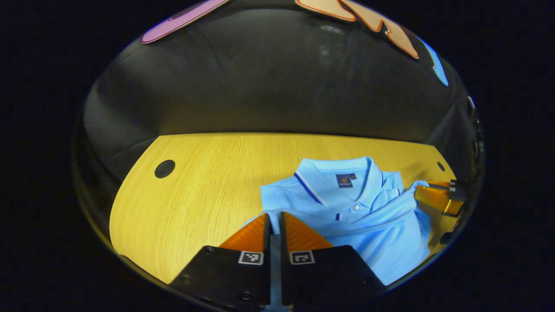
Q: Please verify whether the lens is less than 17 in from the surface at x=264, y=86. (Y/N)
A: Y
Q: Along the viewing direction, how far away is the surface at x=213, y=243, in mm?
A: 129 mm
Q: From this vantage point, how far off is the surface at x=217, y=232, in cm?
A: 14 cm
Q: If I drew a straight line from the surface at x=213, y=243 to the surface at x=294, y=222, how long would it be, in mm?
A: 111 mm
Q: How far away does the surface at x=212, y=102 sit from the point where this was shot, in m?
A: 0.23 m
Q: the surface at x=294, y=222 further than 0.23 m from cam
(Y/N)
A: N
